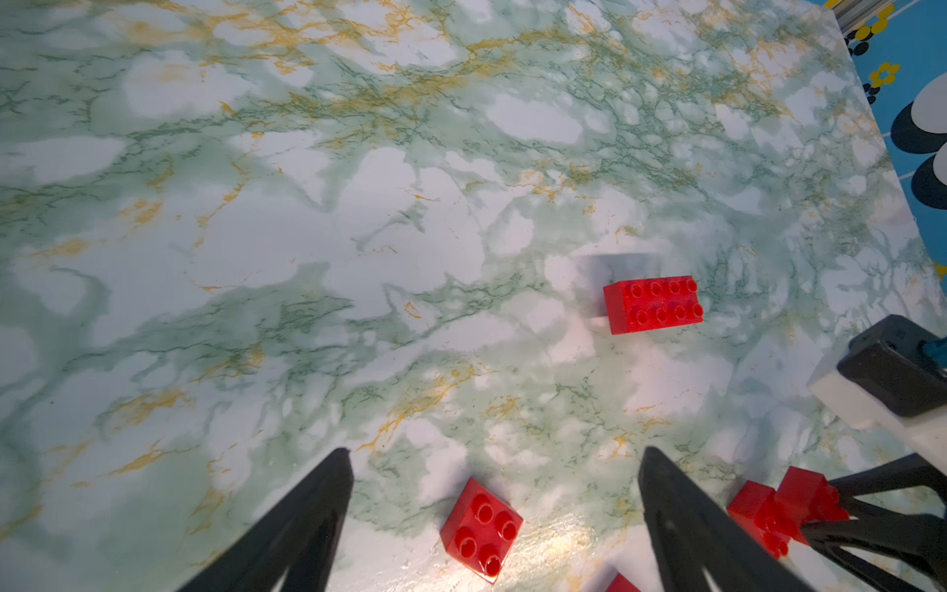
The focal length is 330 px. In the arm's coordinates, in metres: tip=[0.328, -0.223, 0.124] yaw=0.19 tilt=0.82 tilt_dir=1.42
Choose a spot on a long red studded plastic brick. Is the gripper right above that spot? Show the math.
Long red studded plastic brick: at (646, 305)
Spot straight below the gripper: (425, 423)
Offset right in the picture ≈ 0.134 m
Offset up in the picture ≈ 0.067 m
Picture right, in the arm's axes = (cos(yaw), sin(yaw)) = (cos(0.19), sin(0.19)) = (0.982, 0.189)
Picture up, in the arm's axes = (-sin(yaw), cos(yaw)) = (-0.189, 0.982)
Move = offset right × picture right + offset up × picture up = 0.134 × (0.982, 0.189) + 0.067 × (-0.189, 0.982) = (0.119, 0.091) m
Goal = tip + move = (0.328, -0.223) + (0.119, 0.091) = (0.447, -0.132) m
Length of the move = √(0.119² + 0.091²) = 0.150 m
Lined up (within 0.02 m)? 0.150 ≥ 0.02, so no
